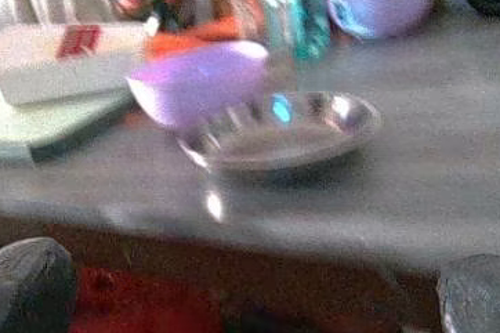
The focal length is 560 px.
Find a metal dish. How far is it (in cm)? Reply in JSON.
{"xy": [275, 134], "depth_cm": 47.5}
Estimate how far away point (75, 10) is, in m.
1.161
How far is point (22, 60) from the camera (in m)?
0.698
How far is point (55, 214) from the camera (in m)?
0.464
